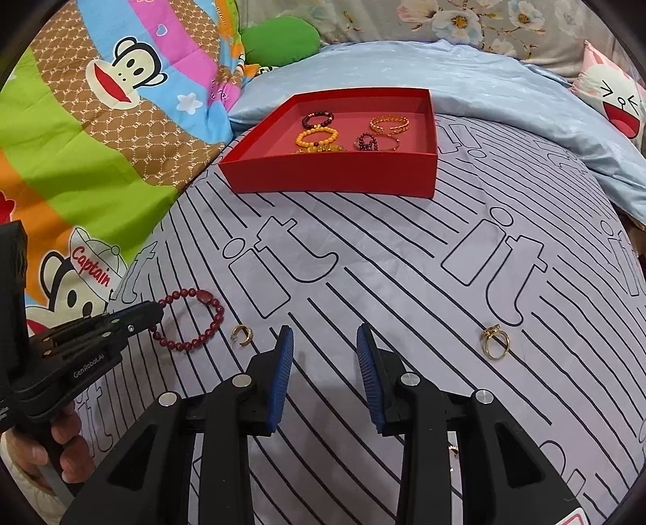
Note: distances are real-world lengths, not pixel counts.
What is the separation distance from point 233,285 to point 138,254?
19.4cm

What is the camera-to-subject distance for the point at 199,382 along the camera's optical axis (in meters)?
0.166

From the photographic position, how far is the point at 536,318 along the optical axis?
0.434 ft

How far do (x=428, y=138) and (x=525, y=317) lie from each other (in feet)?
0.788

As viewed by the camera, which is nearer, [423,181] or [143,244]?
[423,181]

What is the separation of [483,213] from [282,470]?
0.263 m

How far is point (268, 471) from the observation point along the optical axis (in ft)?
0.397

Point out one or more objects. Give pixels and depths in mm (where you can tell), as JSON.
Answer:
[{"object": "cartoon pillow", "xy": [618, 105]}, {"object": "colourful cartoon quilt", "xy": [81, 141]}, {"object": "light blue blanket", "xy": [485, 85], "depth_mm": 335}, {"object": "bracelet", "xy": [210, 301]}]

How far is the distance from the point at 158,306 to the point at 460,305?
23.3 cm

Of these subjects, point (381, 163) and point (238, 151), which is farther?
point (238, 151)

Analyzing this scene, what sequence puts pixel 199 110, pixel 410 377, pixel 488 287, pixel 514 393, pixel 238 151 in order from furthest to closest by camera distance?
1. pixel 199 110
2. pixel 238 151
3. pixel 488 287
4. pixel 514 393
5. pixel 410 377

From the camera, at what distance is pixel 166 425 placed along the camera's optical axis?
5.0cm

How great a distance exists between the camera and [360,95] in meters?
0.340

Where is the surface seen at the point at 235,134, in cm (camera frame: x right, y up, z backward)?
(-19.2, 29.8, -45.9)

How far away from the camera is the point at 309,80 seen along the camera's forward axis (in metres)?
0.454

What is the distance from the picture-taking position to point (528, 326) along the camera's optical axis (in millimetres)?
133

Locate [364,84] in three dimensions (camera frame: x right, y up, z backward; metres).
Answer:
(0.078, 0.360, -0.377)

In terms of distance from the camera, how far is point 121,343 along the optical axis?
11.5 centimetres
